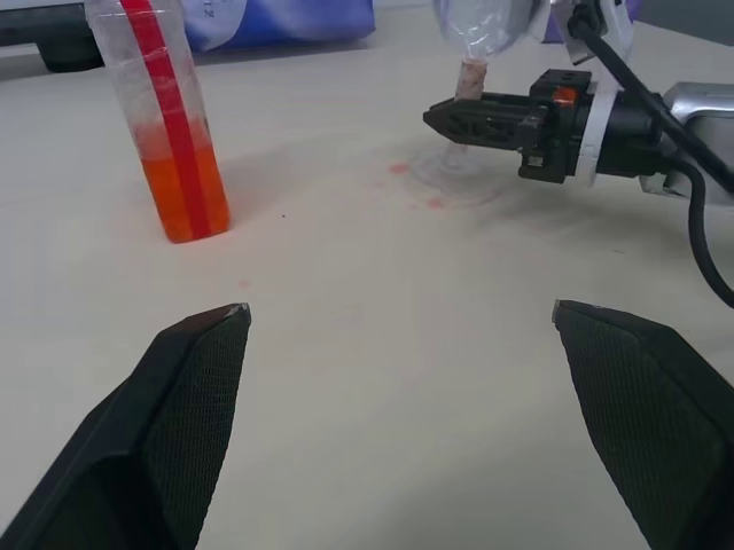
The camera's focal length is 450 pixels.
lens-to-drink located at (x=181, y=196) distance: 26.1 centimetres
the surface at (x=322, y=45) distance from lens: 59.9 centimetres
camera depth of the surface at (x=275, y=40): 54.4 centimetres
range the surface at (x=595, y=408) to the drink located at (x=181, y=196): 24.1 centimetres
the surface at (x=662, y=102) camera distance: 21.6 centimetres
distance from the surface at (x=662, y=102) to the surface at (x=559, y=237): 10.1 centimetres
